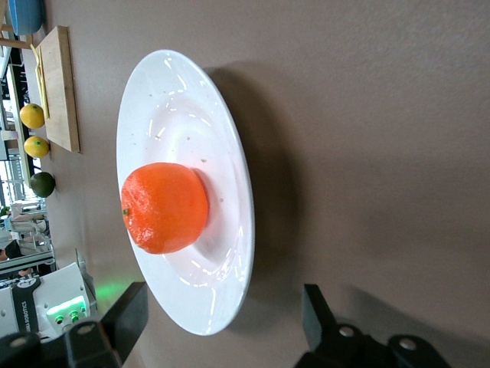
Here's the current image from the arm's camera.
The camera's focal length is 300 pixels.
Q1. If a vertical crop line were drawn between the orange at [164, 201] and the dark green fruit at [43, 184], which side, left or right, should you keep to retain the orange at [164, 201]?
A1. Right

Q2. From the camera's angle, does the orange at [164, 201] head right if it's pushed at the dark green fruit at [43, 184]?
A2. No

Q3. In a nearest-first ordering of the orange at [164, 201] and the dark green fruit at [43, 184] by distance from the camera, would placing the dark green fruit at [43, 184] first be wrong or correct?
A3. Wrong

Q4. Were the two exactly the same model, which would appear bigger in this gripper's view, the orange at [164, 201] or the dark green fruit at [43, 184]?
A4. The orange

